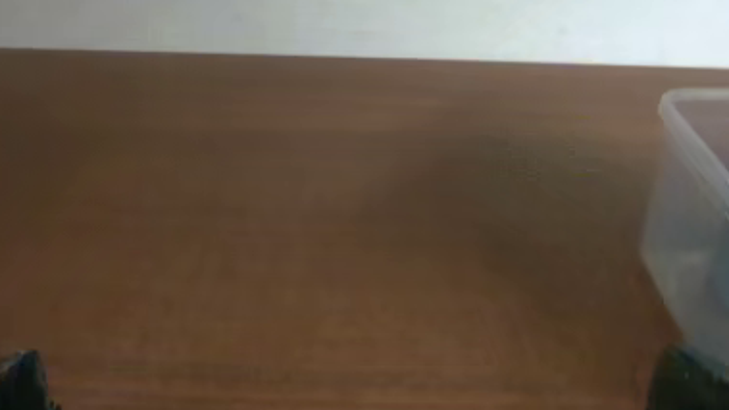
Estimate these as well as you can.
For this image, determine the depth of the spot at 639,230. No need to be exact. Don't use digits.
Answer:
three hundred ninety-four millimetres
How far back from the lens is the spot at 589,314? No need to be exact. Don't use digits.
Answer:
three hundred thirty-six millimetres
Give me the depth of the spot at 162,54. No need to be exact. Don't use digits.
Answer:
six hundred twenty-one millimetres
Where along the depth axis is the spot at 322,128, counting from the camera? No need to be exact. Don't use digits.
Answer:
five hundred millimetres
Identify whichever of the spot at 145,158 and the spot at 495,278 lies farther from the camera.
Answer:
the spot at 145,158
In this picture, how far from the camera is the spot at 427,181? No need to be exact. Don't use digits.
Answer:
four hundred thirty-seven millimetres
